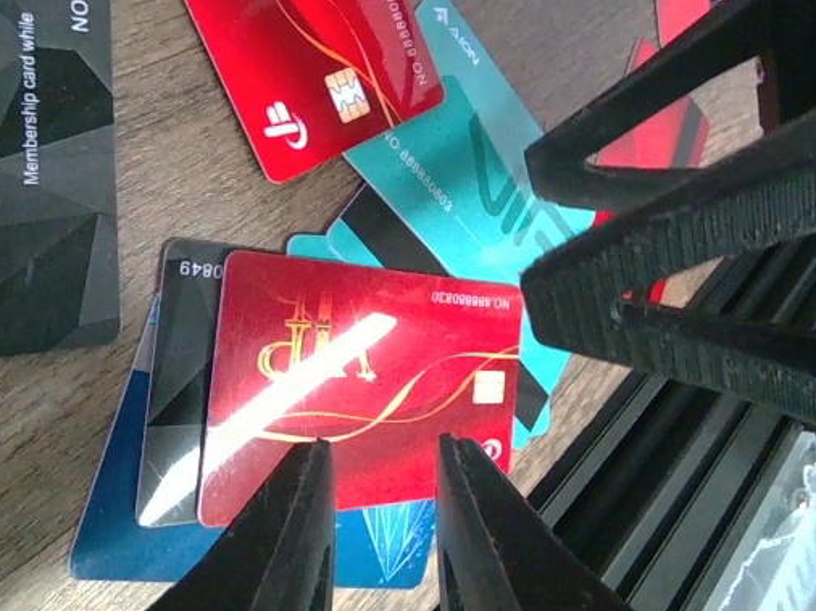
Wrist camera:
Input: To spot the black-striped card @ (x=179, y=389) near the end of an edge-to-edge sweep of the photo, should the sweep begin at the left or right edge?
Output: right
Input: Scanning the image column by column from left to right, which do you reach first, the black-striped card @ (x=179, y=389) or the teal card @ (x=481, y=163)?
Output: the black-striped card
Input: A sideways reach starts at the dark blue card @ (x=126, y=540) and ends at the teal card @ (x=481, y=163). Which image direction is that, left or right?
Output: right
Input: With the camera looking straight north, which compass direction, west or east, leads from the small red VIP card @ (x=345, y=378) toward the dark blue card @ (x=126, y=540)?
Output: west
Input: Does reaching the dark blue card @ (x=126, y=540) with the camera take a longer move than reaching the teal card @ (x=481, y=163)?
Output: no
